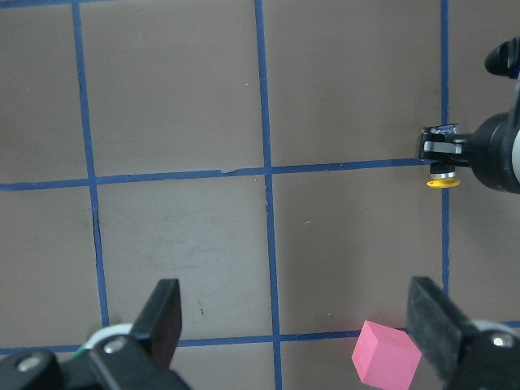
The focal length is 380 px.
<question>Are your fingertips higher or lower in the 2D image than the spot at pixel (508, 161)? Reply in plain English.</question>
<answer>The fingertips are lower in the 2D image.</answer>
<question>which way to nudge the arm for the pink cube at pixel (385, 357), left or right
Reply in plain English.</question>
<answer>Relative to the end effector, the pink cube at pixel (385, 357) falls on the right.</answer>
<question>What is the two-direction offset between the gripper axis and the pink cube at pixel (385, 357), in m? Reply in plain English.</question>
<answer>To line the gripper up with the pink cube at pixel (385, 357) in its own frame, it should move 0.127m to the right and 0.219m down.</answer>
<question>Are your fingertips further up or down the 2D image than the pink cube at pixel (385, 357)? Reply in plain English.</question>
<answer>In the 2D image, the fingertips appear further up.</answer>
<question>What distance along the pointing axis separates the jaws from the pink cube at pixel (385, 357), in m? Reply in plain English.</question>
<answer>The axial distance from the jaws to the pink cube at pixel (385, 357) is 0.266m.</answer>
